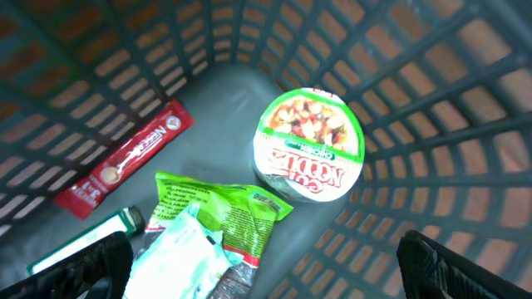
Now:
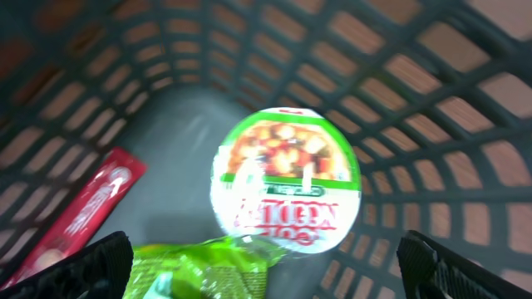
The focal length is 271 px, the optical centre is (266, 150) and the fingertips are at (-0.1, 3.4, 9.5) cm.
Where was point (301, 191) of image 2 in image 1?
[317, 152]
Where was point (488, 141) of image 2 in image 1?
[464, 140]
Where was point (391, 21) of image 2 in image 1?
[409, 38]
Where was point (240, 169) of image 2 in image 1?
[277, 127]
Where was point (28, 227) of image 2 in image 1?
[101, 144]
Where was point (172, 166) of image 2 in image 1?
[213, 125]
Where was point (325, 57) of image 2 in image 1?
[356, 58]
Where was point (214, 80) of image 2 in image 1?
[264, 62]
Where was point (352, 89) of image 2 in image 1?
[372, 86]
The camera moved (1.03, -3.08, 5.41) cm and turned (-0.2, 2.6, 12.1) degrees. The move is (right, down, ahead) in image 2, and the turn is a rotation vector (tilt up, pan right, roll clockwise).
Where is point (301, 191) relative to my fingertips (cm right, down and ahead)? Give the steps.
Same point in image 1: (317, 152)
Lens distortion: small
Corrected for the turn = (317, 152) rotated by (0.2, -2.6, -12.1) degrees = (304, 142)
Shift in y = 142 - 191 = -49 px
Pixels from centre = 142 - 150 = -8 px
Depth = (focal length * move down - pixels from centre * move ahead) / shift = (271 * (-3.08) - (-8) * 5.41) / (-49) = (-834.68 - (-43.28)) / (-49) = -791.4 / (-49) = 16.2 cm
Right of the camera = (x - centre x) * depth / focal length = (301 - 266) * 16.2 / 271 = 2.1 cm
Down from the camera = (y - centre y) * depth / focal length = (191 - 150) * 16.2 / 271 = 2.5 cm
Offset = (right, down, depth) - fingertips = (2.1, 2.5, 16.2) - (-0.1, 3.4, 9.5) = (2.2, -0.9, 6.7) cm
Between the fingers? no
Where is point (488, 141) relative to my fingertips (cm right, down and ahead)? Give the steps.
Same point in image 1: (464, 140)
Lens distortion: small
Corrected for the turn = (464, 140) rotated by (0.2, -2.6, -12.1) degrees = (440, 101)
Shift in x = 440 - 488 = -48 px
Pixels from centre = 440 - 266 = 174 px
Depth = (focal length * move right - pixels from centre * move ahead) / shift = (271 * 1.03 - 174 * 5.41) / (-48) = (279.13 - 941.34) / (-48) = -662.21 / (-48) = 13.8 cm
Right of the camera ~ 11.5 cm
Down from the camera ~ -0.4 cm
Offset = (right, down, depth) - fingertips = (11.5, -0.4, 13.8) - (-0.1, 3.4, 9.5) = (11.6, -3.8, 4.3) cm
Between the fingers? no
